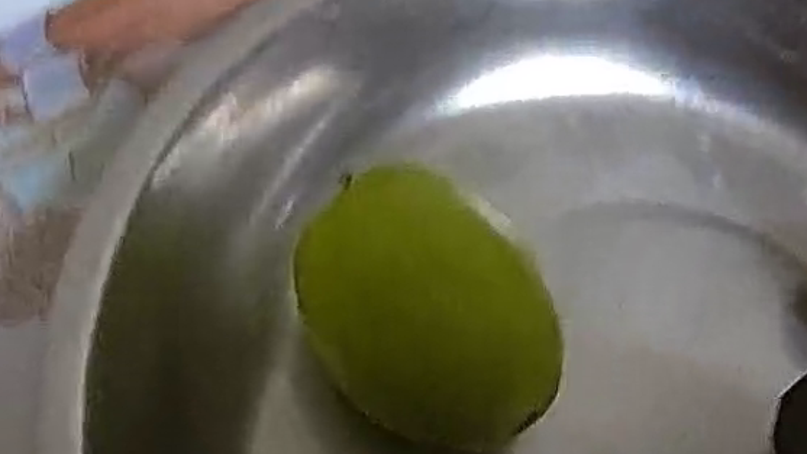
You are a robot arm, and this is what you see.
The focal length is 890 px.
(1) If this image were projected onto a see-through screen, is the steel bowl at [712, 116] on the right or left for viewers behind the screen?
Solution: Left
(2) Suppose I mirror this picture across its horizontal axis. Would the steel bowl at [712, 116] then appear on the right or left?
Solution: Right
